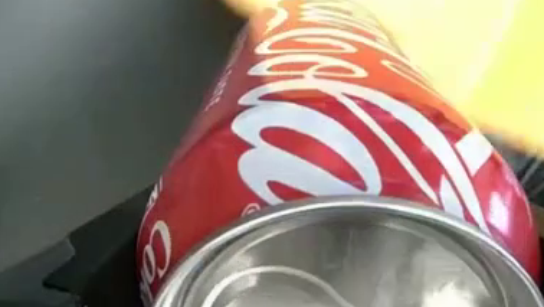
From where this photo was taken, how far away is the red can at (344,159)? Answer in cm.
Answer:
6.6 cm
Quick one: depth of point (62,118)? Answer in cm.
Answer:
30.4 cm
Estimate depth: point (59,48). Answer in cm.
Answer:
29.2 cm
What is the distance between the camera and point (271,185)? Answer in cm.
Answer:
6.4 cm
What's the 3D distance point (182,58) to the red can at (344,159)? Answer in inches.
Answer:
10.4 in
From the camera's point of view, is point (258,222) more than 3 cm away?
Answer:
yes
